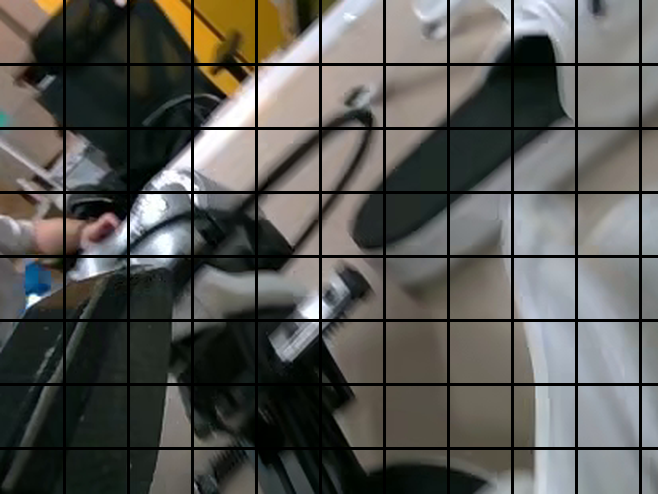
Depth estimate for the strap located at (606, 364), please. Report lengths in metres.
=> As far as I can tell, the strap located at (606, 364) is 0.074 m from the camera.
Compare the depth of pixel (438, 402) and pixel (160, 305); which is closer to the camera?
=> Comparing how far pixel (438, 402) and pixel (160, 305) are from the camera, the nearer is pixel (160, 305).
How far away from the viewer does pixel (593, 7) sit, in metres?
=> Pixel (593, 7) has a depth from the camera of 0.240 m.
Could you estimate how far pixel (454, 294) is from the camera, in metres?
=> The estimated depth of pixel (454, 294) from the camera is 0.272 m.
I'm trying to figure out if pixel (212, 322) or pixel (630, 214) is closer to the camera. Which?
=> In the depth comparison of pixel (212, 322) and pixel (630, 214), the closer one is pixel (630, 214).
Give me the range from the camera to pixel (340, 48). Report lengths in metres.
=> As far as I can tell, pixel (340, 48) is 0.626 m from the camera.
